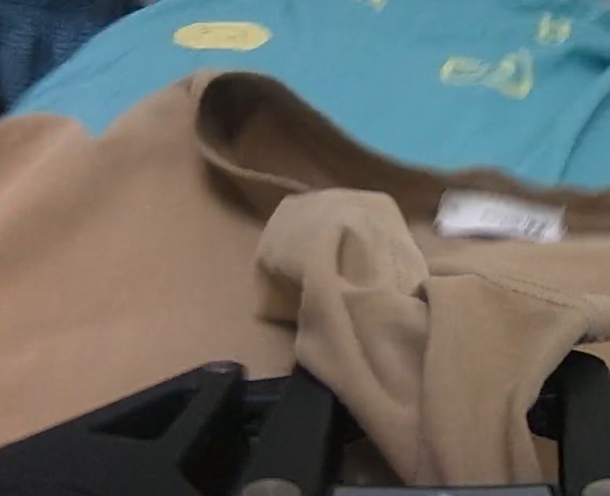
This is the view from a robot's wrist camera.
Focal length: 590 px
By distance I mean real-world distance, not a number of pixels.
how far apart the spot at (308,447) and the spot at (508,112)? About 11.7 inches
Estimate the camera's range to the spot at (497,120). About 12.2 inches
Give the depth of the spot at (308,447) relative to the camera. About 2.9 inches
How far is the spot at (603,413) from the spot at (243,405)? About 2.1 inches
